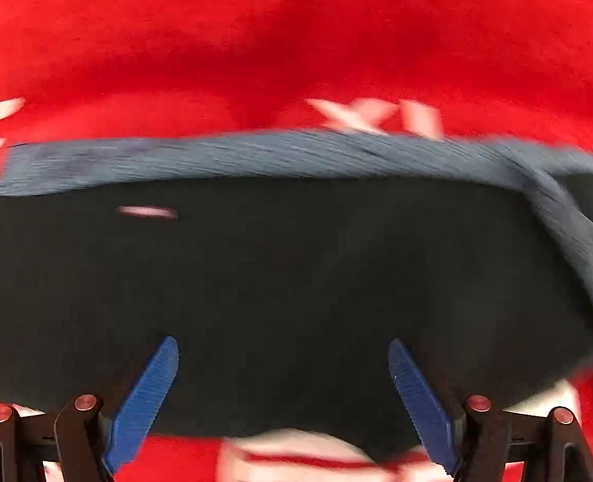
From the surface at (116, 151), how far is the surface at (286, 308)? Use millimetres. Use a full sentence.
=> The segment joining the surface at (116, 151) and the surface at (286, 308) has a length of 167 mm.
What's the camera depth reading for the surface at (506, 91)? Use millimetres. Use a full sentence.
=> The picture puts the surface at (506, 91) at a depth of 227 mm.
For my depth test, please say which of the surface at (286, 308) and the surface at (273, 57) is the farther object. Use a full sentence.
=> Of the surface at (286, 308) and the surface at (273, 57), the one farther from the camera is the surface at (273, 57).
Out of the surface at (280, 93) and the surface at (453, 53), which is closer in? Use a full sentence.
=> Comparing how far the surface at (280, 93) and the surface at (453, 53) are from the camera, the nearer is the surface at (453, 53).
